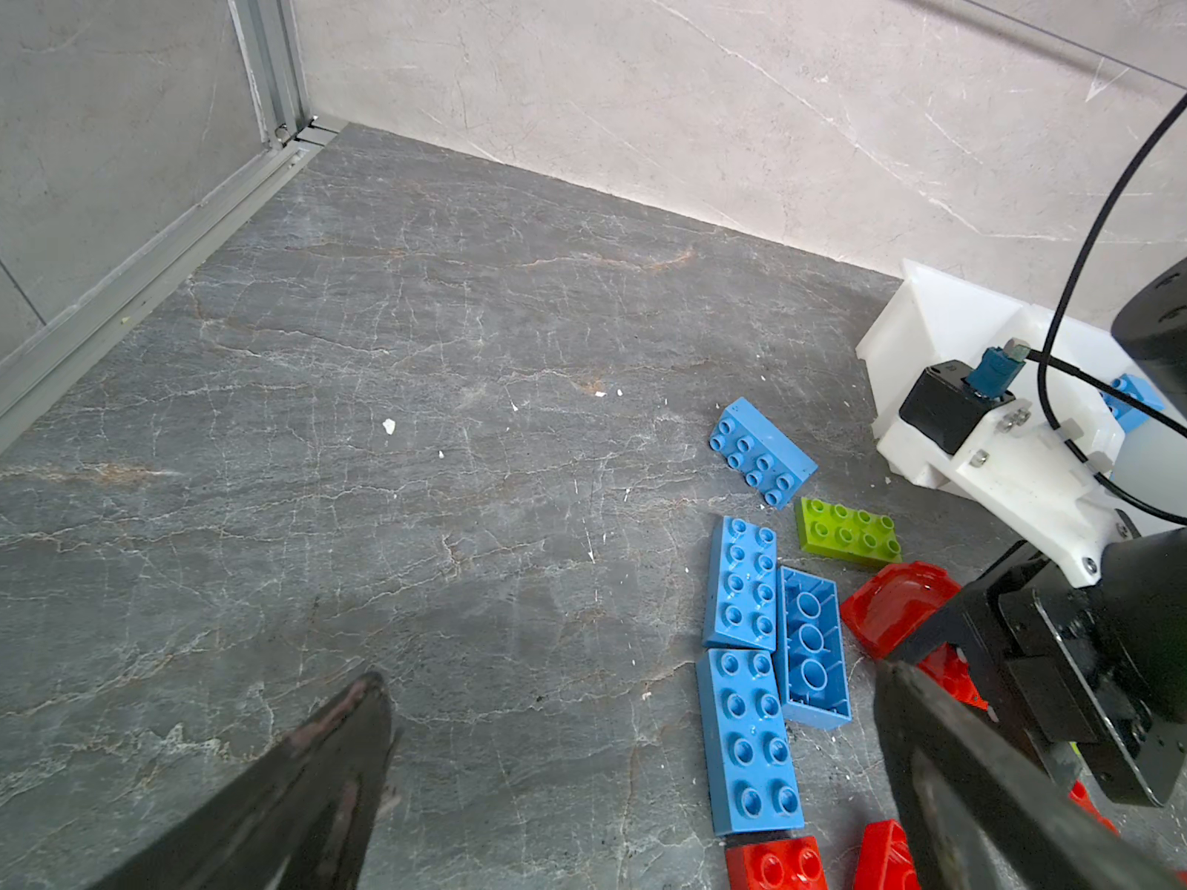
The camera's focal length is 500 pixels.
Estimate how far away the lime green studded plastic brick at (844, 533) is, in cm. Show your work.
Physical size ≈ 6.8 cm
Edge pixels: (796, 522), (900, 546)
Apparent size = √((900 − 796)² + (546 − 522)²) = 107 px
Depth = focal length × physical size / apparent size = 500 × 6.8 / 107 = 31.8 cm
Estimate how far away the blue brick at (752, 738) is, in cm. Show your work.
Physical size ≈ 3.6 cm
Edge pixels: (704, 744), (786, 735)
Apparent size = √((786 − 704)² + (744 − 735)²) = 82 px
Depth = focal length × physical size / apparent size = 500 × 3.6 / 82 = 22.0 cm
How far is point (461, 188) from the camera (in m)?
0.453
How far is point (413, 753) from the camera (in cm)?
19.6
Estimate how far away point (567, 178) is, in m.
0.535
